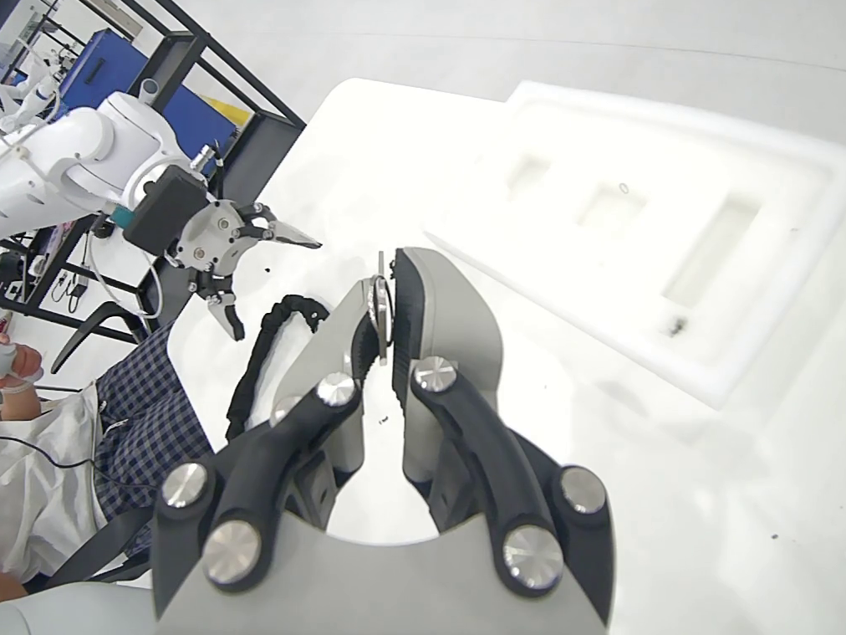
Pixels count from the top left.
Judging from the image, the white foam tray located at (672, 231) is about 0.30 metres long.
